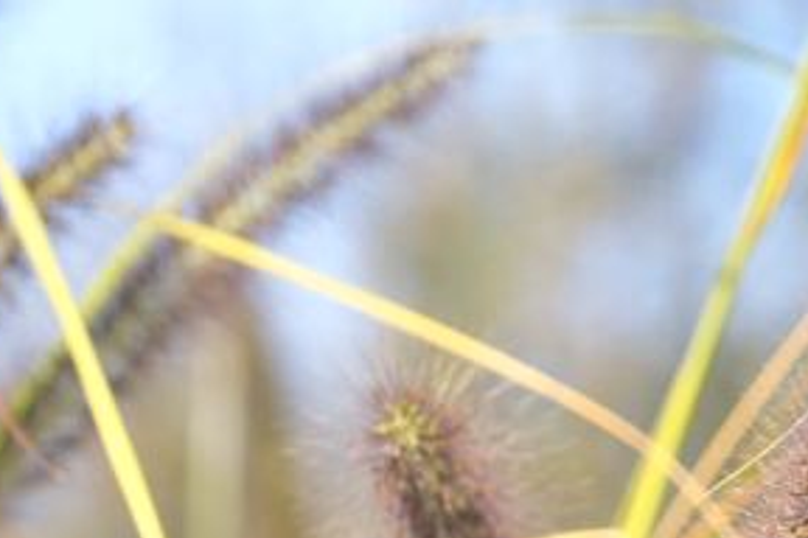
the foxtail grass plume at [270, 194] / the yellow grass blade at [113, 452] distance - 11.8 cm.
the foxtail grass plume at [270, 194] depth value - 75.0 cm.
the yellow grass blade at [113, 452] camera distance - 65.2 cm.
